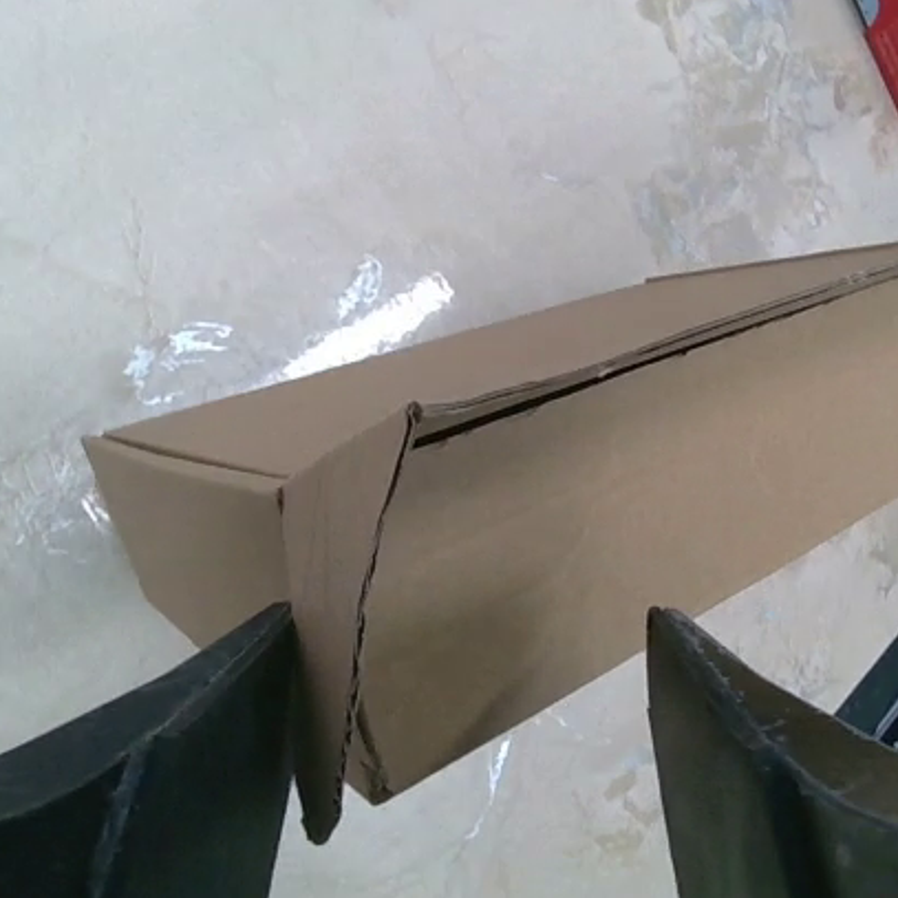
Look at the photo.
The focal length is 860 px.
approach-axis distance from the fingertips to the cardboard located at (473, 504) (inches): 0.5
